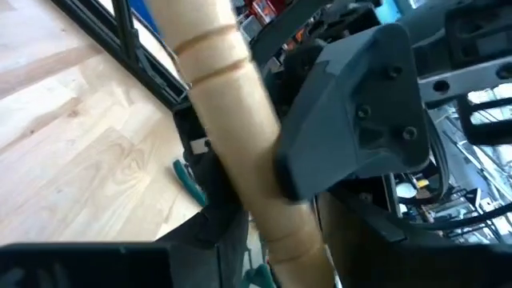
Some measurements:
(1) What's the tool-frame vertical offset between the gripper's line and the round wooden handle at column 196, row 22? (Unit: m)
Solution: up: 0.061 metres
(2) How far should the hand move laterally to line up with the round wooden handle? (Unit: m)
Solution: left: 0.023 metres
